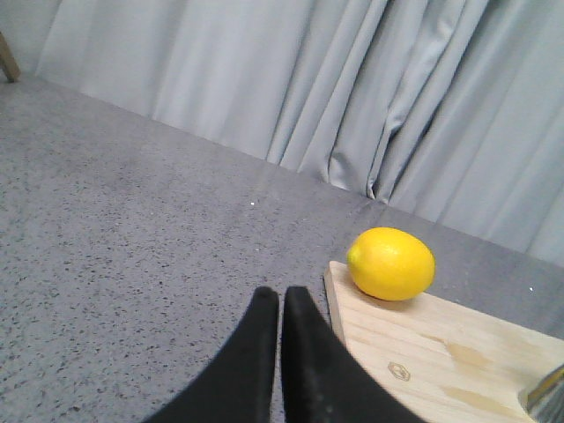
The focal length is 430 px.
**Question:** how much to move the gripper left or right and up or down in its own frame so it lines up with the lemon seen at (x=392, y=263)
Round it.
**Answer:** Right: 4 inches / down: 4 inches.

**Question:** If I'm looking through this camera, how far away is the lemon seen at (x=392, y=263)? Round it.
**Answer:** 14 inches.

